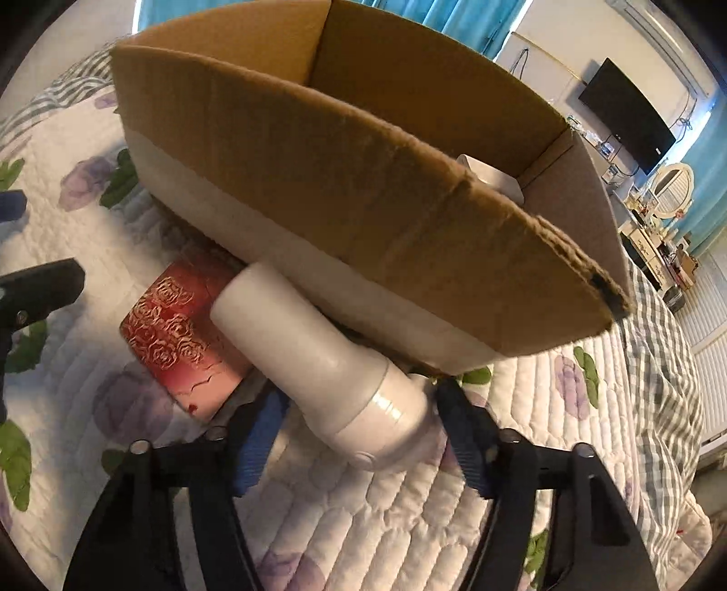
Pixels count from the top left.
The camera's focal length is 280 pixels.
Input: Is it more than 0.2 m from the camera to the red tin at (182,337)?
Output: No
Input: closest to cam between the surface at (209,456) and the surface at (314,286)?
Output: surface at (209,456)
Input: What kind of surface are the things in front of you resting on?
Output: They are resting on a white quilted cover with a floral pattern.
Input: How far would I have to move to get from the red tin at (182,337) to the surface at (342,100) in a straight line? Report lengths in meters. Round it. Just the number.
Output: 0.23
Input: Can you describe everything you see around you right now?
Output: A white cylindrical object with a wider end sits between my dark gripper fingers, next to a red item decorated with roses. Behind them is an open cardboard box on a quilted floral cover. Further back there are blue curtains, a wall-mounted screen and a dressing table with a mirror.
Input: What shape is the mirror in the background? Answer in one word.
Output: Oval
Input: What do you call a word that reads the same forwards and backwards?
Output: A palindrome
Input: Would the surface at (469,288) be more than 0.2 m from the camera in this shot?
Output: No
